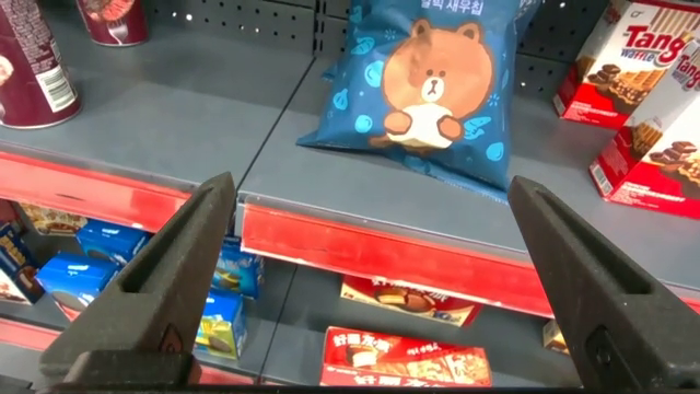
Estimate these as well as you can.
Operator: What distance separates the spot at [689, 185] from the camera?
Robot: 0.315 m.
Operator: What distance separates the spot at [626, 215] from the camera?
Robot: 0.333 m.
Operator: What distance separates the spot at [31, 332] from the camera?
Robot: 0.626 m.
Operator: What distance separates the spot at [438, 185] from the camera?
Robot: 0.333 m.
Operator: What distance separates the spot at [476, 240] from the camera?
Robot: 0.291 m.
